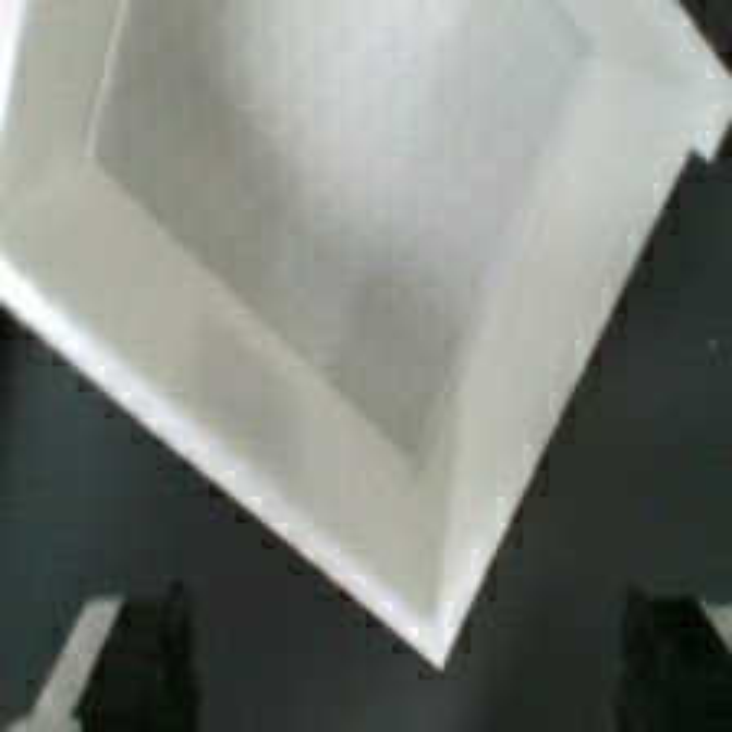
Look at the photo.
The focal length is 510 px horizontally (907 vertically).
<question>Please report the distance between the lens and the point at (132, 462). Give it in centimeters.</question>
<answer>14.8 cm</answer>
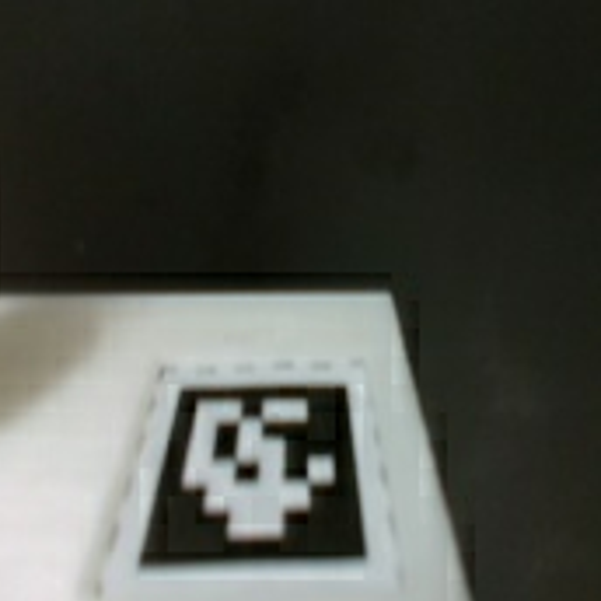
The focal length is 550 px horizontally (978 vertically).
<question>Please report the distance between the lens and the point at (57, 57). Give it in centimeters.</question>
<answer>12.2 cm</answer>
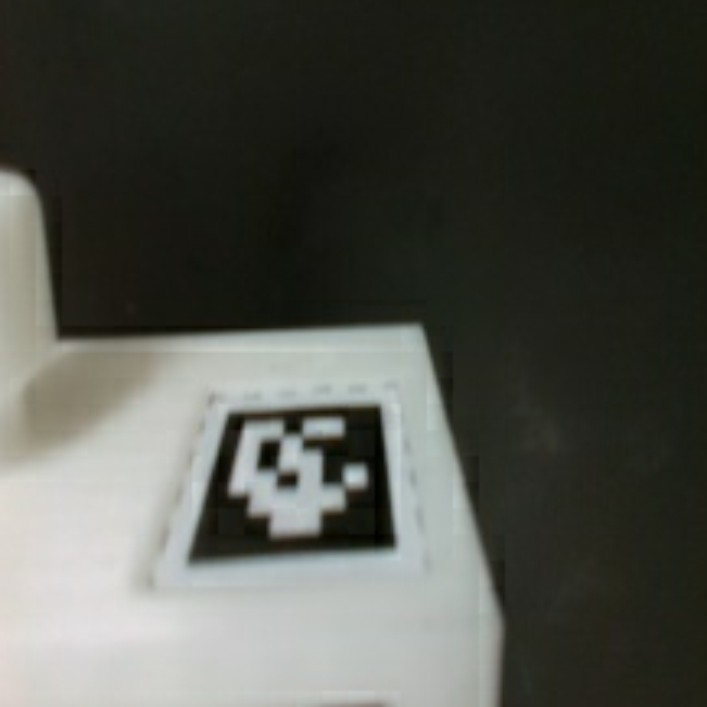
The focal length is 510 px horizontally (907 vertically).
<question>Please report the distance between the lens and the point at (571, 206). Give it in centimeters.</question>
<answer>12.5 cm</answer>
